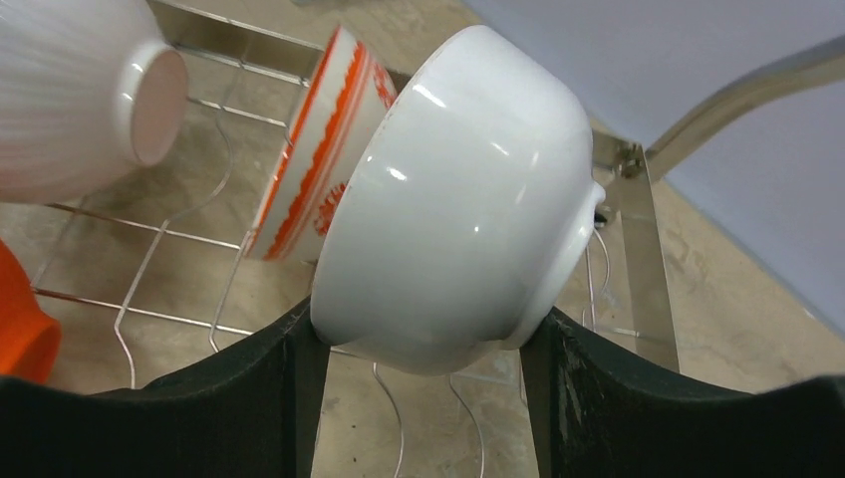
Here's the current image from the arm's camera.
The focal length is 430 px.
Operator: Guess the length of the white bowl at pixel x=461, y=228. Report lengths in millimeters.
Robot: 87 millimetres
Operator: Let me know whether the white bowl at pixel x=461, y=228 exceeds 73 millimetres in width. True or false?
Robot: False
